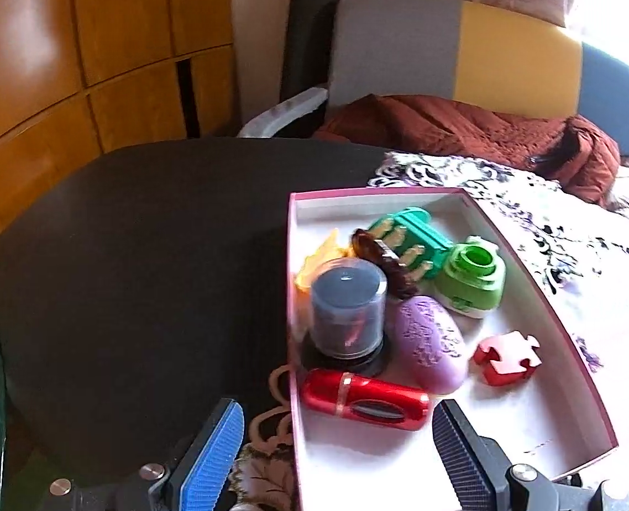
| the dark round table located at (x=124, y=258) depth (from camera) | 334 mm. |
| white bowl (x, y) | Not visible. |
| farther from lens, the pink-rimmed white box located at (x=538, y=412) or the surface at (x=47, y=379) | The surface at (x=47, y=379). |
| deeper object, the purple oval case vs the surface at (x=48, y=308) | The surface at (x=48, y=308). |
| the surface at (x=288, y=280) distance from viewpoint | 239 mm. |
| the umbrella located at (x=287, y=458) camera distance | Can't see any umbrella. |
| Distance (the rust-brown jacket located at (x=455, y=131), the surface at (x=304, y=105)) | 408 mm. |
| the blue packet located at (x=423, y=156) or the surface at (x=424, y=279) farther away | No blue packet visible. |
